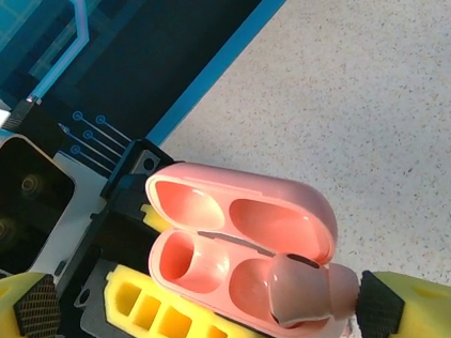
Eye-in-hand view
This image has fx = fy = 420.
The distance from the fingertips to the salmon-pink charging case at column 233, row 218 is 0.018 meters.
